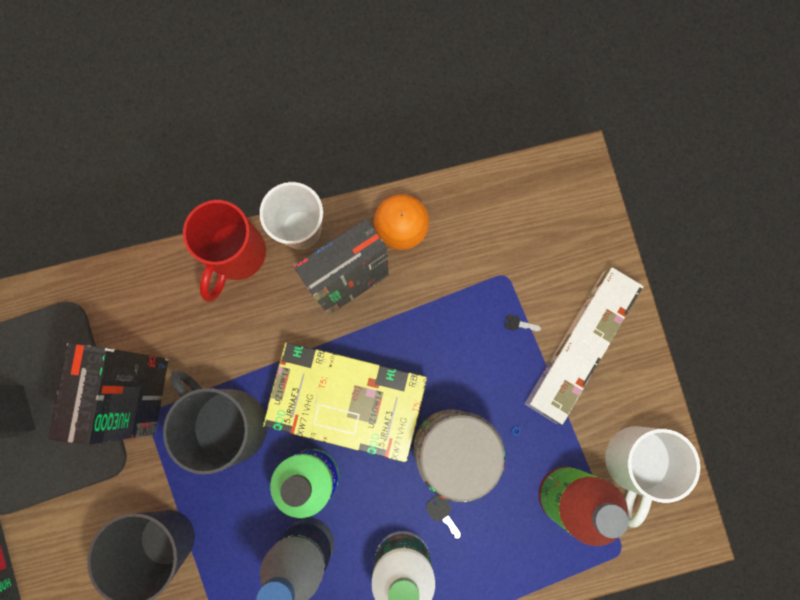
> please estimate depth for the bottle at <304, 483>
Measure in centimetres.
Estimated at 70.0 cm.
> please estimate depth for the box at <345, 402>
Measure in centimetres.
Estimated at 78.4 cm.
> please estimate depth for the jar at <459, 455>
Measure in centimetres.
Estimated at 69.1 cm.
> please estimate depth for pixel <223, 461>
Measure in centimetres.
Estimated at 83.0 cm.
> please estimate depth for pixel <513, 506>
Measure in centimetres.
Estimated at 82.9 cm.
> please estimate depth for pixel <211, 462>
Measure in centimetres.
Estimated at 80.0 cm.
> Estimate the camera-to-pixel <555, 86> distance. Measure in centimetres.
161.9 cm or so.
